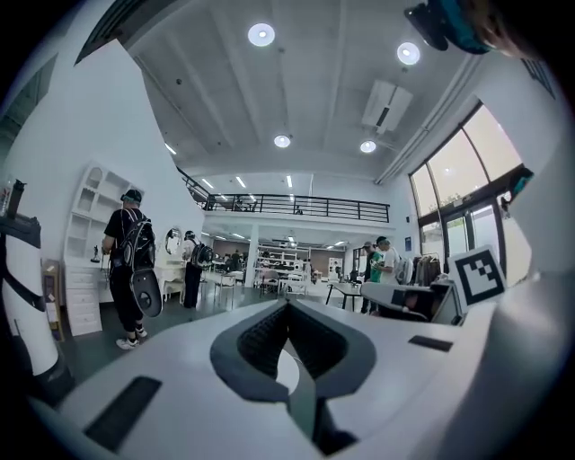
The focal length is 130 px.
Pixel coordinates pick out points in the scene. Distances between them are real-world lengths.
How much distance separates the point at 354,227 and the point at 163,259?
5.825m

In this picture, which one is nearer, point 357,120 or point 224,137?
point 357,120

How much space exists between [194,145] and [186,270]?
22.944ft

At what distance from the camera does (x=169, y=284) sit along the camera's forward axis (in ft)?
7.282

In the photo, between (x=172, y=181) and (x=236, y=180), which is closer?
(x=172, y=181)

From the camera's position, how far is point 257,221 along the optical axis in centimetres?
538.4

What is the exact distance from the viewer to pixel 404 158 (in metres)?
3.547

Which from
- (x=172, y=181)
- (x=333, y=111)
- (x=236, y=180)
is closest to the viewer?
(x=172, y=181)

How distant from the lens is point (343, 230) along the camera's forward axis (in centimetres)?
492.7

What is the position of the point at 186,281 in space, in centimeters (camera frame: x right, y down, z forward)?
(-204.4, 102.9, 230.2)

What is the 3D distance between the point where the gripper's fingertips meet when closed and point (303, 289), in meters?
5.763

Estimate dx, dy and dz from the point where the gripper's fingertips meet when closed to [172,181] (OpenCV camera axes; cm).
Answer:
(-245.1, -110.4, 217.7)

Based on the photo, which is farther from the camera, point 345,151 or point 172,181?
point 345,151

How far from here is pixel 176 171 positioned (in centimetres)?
235.9

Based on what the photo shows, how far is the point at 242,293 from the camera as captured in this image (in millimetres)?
4127

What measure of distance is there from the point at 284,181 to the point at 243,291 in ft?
20.791

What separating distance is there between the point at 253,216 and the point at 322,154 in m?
4.258

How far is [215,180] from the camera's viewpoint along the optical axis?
8114mm

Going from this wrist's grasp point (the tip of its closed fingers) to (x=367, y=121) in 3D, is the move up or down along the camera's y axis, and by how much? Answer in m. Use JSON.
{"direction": "up", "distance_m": 3.538}

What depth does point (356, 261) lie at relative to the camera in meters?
7.097

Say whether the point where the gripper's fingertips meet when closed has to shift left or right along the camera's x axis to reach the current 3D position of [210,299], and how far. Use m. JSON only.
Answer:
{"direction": "left", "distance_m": 1.981}

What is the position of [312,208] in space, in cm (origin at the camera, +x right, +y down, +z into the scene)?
(104.1, -92.3, 550.6)

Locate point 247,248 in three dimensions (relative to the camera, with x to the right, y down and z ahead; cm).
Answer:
(-253.6, 111.2, 849.8)

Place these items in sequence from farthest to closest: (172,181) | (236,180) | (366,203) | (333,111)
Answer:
(236,180), (366,203), (333,111), (172,181)

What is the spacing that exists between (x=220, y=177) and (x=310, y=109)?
21.217 feet

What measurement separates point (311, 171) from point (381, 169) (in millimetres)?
3372

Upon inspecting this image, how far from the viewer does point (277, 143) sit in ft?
14.325
